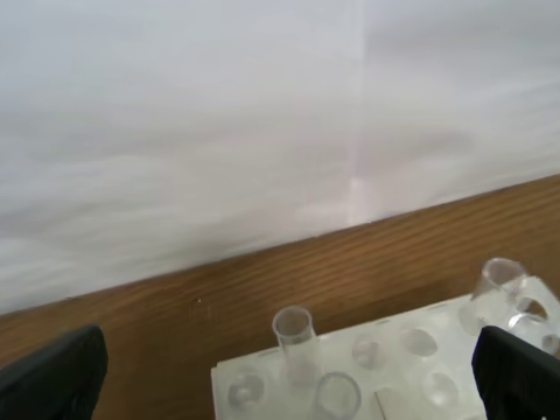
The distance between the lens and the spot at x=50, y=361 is 80 mm.
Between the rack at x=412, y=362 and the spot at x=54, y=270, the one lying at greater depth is the spot at x=54, y=270.
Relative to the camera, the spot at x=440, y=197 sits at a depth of 370 mm.
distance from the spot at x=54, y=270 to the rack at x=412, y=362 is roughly 291 mm
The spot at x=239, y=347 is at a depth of 289 mm.
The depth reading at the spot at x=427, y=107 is 297 mm.
